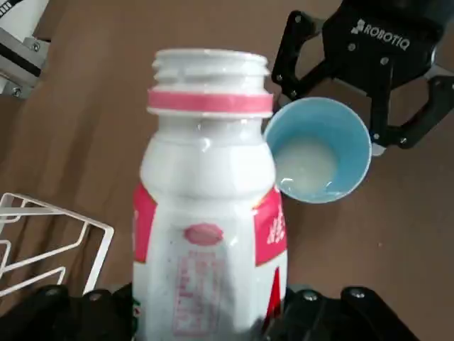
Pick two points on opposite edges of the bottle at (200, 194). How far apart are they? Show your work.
Actual span ~ 4.6 cm
Edges: (135, 194), (279, 194)
Span in pixels = 279 - 135 = 144 px
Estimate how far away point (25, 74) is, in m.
0.309
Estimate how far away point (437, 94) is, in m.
0.201
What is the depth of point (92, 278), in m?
0.279
